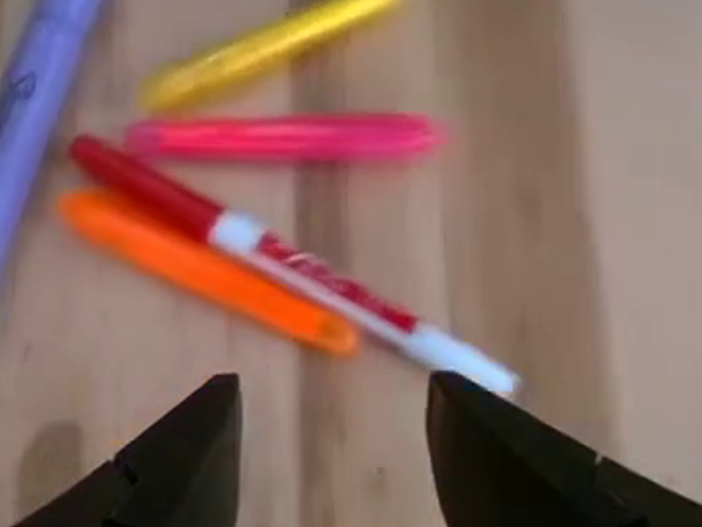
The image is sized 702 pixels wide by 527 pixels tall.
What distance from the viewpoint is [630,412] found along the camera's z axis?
7.59 inches

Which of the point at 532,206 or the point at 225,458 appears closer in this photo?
the point at 225,458

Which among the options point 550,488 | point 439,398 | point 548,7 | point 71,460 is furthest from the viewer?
point 548,7

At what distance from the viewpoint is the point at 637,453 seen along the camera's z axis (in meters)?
0.190

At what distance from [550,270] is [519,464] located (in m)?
0.132

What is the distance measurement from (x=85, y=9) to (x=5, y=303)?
0.087 metres

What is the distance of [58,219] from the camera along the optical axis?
182 mm

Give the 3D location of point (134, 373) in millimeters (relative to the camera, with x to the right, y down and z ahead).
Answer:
(-59, 30, 175)

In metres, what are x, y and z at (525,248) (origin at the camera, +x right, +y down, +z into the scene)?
(0.049, -0.004, 0.200)

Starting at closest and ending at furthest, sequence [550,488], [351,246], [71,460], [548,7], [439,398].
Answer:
[550,488] < [439,398] < [71,460] < [351,246] < [548,7]

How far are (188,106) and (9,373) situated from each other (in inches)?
3.59

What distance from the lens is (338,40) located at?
0.681 feet

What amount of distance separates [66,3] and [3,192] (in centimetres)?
5.9

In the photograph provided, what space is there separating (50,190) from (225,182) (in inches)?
1.97

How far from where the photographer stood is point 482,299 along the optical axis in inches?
7.66

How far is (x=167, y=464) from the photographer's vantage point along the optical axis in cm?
7.1

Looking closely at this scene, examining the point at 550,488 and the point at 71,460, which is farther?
the point at 71,460

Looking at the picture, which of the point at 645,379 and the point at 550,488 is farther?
the point at 645,379

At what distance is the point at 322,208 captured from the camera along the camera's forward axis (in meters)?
0.194

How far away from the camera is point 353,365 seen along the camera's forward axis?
18.5 cm

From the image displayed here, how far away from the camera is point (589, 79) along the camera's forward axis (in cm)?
21.6

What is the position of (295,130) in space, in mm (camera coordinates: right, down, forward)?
(-16, -38, 192)

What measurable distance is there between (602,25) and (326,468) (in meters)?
0.161
